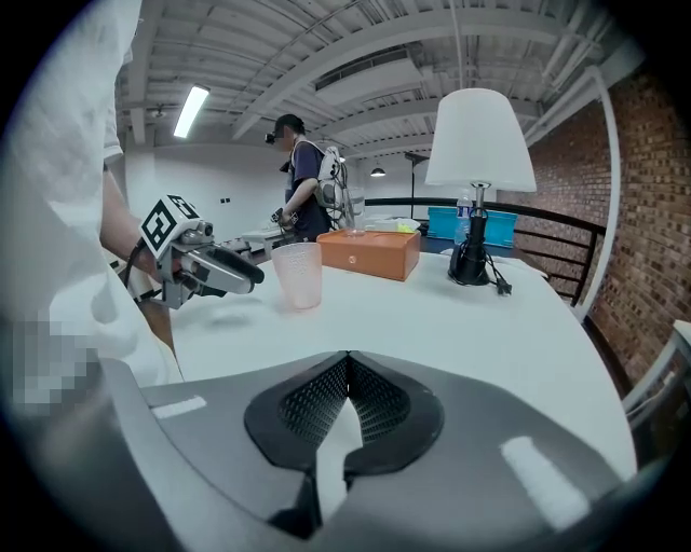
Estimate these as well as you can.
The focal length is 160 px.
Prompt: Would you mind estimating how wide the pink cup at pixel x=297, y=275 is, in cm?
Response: A grasp on the pink cup at pixel x=297, y=275 requires a jaw opening of about 6.5 centimetres.

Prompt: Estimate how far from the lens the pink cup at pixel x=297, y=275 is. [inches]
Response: The pink cup at pixel x=297, y=275 sits 8.9 inches from the camera.

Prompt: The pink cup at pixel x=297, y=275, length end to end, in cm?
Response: Taking its longest dimension, the pink cup at pixel x=297, y=275 measures about 12.2 centimetres.

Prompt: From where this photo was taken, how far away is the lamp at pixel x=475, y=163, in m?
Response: The lamp at pixel x=475, y=163 lies at roughly 0.173 metres from the camera.

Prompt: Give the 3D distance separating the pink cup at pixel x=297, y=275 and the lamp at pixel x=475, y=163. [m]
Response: Measured in 3D, the distance from the pink cup at pixel x=297, y=275 to the lamp at pixel x=475, y=163 is 0.308 metres.

